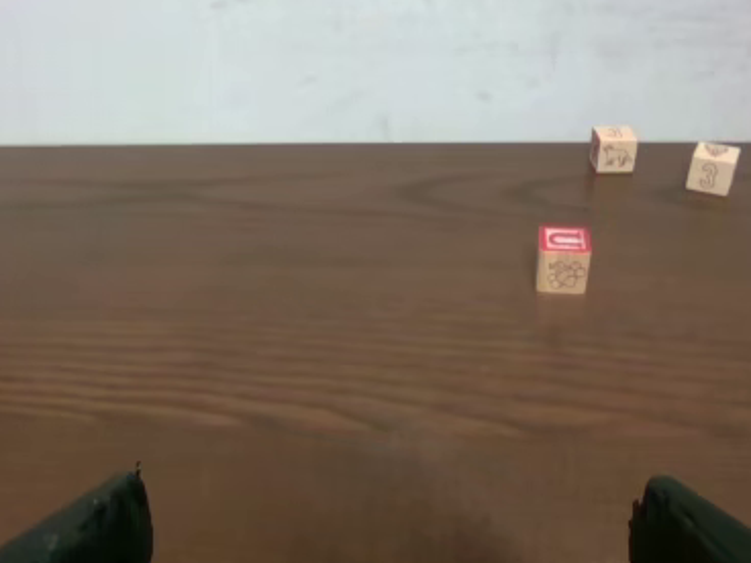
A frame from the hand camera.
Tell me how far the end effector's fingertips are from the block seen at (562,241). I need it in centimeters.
Approximately 32.2 cm.
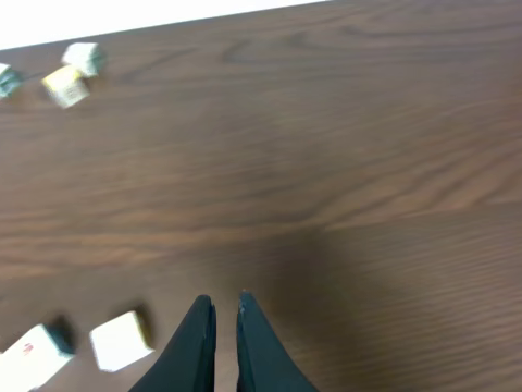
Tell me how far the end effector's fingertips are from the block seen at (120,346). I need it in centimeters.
Approximately 19.3 cm.
